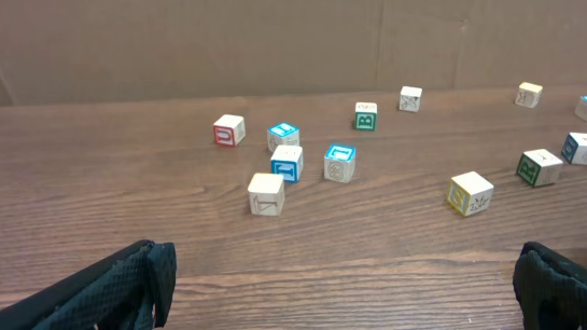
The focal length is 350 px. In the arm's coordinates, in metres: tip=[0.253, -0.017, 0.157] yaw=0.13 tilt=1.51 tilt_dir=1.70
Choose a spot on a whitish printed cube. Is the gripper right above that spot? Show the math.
Whitish printed cube: at (470, 193)
Going straight down, the gripper lands: below the image
Gap right in the image ≈ 0.139 m
Gap up in the image ≈ 0.202 m
Image right, in the arm's axes = (cos(yaw), sin(yaw)) = (cos(0.13), sin(0.13)) = (0.992, 0.130)
Image up, in the arm's axes = (-sin(yaw), cos(yaw)) = (-0.130, 0.992)
Move = gap right · image right + gap up · image up = 0.139 · (0.992, 0.130) + 0.202 · (-0.130, 0.992) = (0.112, 0.218) m
Target = tip + move = (0.253, -0.017) + (0.112, 0.218) = (0.365, 0.201) m
Distance to move = √(0.112² + 0.218²) = 0.245 m
Lined up (within 0.02 m)? 0.245 ≥ 0.02, so no
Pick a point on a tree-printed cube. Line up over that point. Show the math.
Tree-printed cube: at (366, 108)
Going straight down, the gripper lands: below the image
Gap right in the image ≈ 0.056 m
Gap up in the image ≈ 0.387 m
Image right, in the arm's axes = (cos(yaw), sin(yaw)) = (cos(0.13), sin(0.13)) = (0.992, 0.130)
Image up, in the arm's axes = (-sin(yaw), cos(yaw)) = (-0.130, 0.992)
Move = gap right · image right + gap up · image up = 0.056 · (0.992, 0.130) + 0.387 · (-0.130, 0.992) = (0.005, 0.391) m
Target = tip + move = (0.253, -0.017) + (0.005, 0.391) = (0.258, 0.374) m
Distance to move = √(0.005² + 0.391²) = 0.391 m
Lined up to begin with (within 0.02 m)? 0.391 ≥ 0.02, so no
